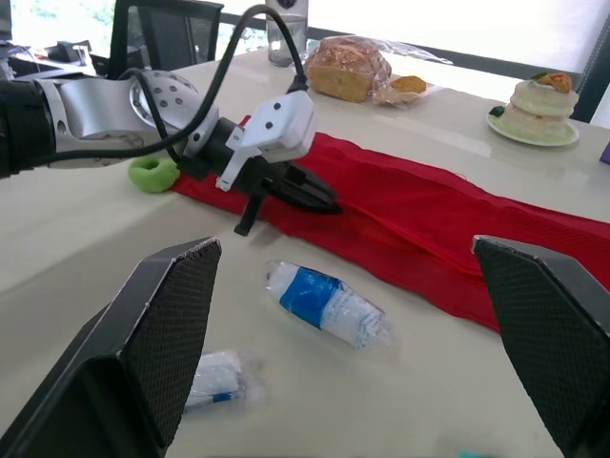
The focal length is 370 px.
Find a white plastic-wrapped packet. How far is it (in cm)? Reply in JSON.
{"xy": [318, 298], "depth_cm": 25.9}
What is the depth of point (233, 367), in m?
0.23
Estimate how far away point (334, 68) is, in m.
0.63
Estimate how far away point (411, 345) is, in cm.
25.7
